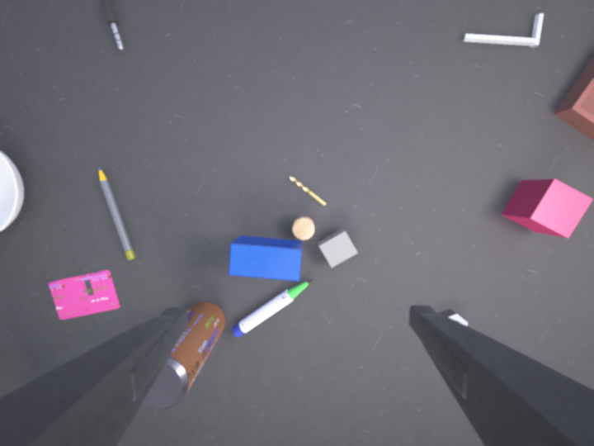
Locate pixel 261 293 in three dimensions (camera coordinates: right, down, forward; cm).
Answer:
(-4.7, 9.4, 38.9)

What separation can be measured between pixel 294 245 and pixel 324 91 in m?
0.19

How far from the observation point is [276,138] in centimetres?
36.5

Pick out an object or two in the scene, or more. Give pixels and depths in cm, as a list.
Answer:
- cylinder (303,228): 35.4 cm
- pen (116,215): 37.2 cm
- block (266,258): 32.5 cm
- marker (268,310): 37.5 cm
- can (187,356): 27.7 cm

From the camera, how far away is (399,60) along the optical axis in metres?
0.35

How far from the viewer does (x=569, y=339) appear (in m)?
0.39

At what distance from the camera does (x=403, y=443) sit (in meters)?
0.41

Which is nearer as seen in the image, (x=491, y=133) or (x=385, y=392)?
(x=491, y=133)

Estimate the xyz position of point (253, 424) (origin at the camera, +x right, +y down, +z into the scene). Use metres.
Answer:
(-0.061, 0.282, 0.411)

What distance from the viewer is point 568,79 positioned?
0.35m

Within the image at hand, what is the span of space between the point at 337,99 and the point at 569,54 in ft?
0.91

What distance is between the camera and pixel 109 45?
1.170 ft

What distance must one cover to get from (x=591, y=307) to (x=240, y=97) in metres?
0.53

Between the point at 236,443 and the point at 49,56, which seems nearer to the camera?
the point at 49,56

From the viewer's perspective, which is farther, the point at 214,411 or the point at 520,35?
the point at 214,411

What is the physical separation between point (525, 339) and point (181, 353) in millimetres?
428

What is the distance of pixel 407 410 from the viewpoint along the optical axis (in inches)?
15.88

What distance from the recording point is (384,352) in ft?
1.29
